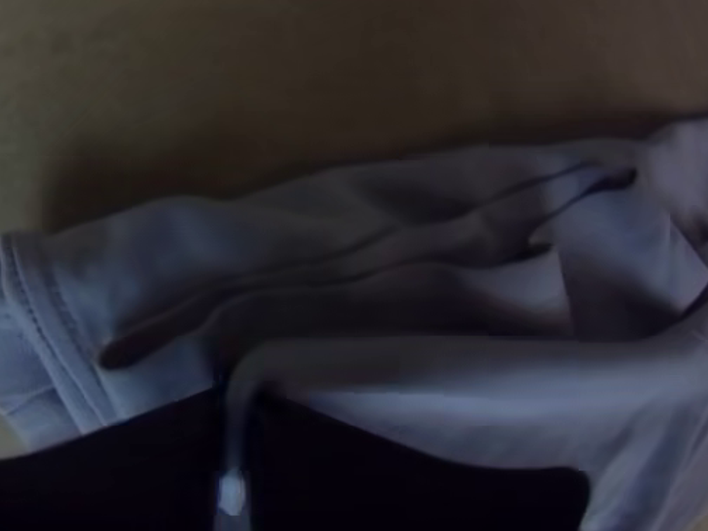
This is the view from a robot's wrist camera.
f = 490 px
Operator: Find the depth of the spot at pixel (106, 193). Give it in centimetres.
Robot: From where the picture was taken, the spot at pixel (106, 193) is about 11.8 centimetres away.
Operator: Find the depth of the spot at pixel (246, 156). Give it in centimetres.
Robot: From where the picture was taken, the spot at pixel (246, 156) is about 12.9 centimetres away.
Operator: Find the depth of the spot at pixel (611, 236). Give it in centimetres.
Robot: From where the picture was taken, the spot at pixel (611, 236) is about 15.8 centimetres away.
Operator: Find the depth of the spot at pixel (410, 156). Give it in centimetres.
Robot: From where the picture was taken, the spot at pixel (410, 156) is about 14.2 centimetres away.
Operator: Find the depth of the spot at pixel (322, 301). Give it in centimetres.
Robot: From where the picture was taken, the spot at pixel (322, 301) is about 11.6 centimetres away.
Operator: Find the depth of the spot at pixel (141, 322). Give it in centimetres.
Robot: From where the picture was taken, the spot at pixel (141, 322) is about 9.7 centimetres away.
Operator: From where this photo was taken, how far away is the spot at pixel (454, 243)? Give it in centimetres.
Robot: In camera coordinates, the spot at pixel (454, 243) has a depth of 13.5 centimetres.
Operator: How far from the spot at pixel (322, 301) is the spot at pixel (141, 322)? Give it in centimetres.
Robot: The estimated distance from the spot at pixel (322, 301) to the spot at pixel (141, 322) is 4.3 centimetres.
